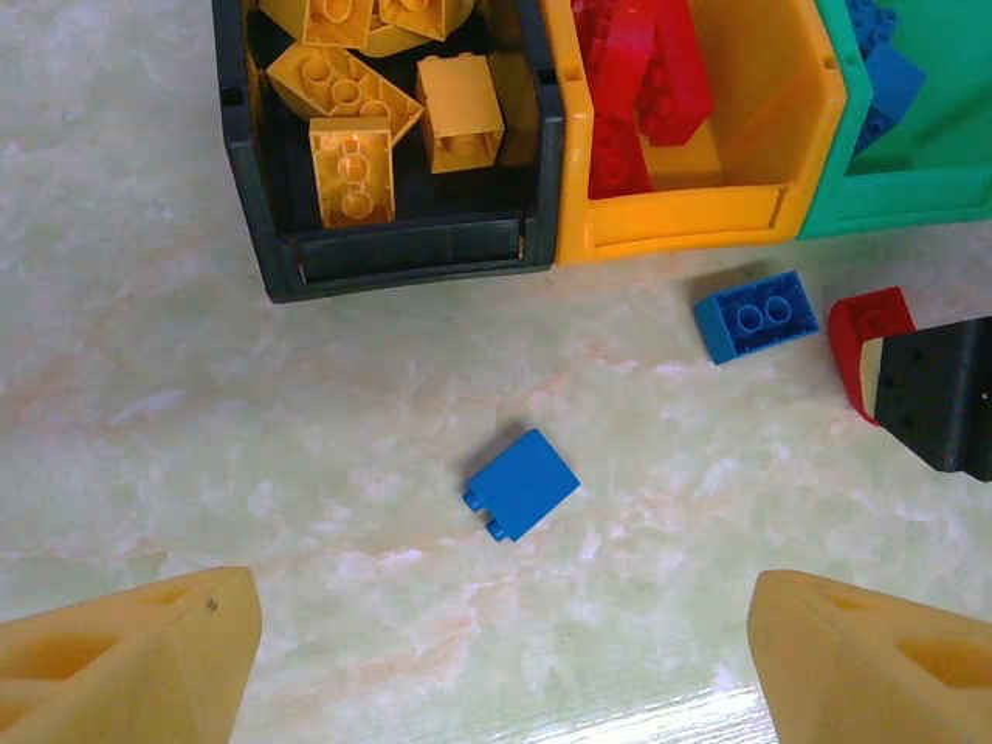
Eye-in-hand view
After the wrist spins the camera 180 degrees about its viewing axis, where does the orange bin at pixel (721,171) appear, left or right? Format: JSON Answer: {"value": "left"}
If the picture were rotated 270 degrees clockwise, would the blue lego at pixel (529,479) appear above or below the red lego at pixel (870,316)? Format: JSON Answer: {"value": "below"}
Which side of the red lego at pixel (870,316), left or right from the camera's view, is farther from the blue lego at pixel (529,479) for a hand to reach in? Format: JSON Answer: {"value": "right"}
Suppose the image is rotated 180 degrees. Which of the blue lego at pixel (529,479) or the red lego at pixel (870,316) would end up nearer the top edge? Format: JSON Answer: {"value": "the blue lego"}
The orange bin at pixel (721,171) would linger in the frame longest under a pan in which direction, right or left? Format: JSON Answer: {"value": "right"}
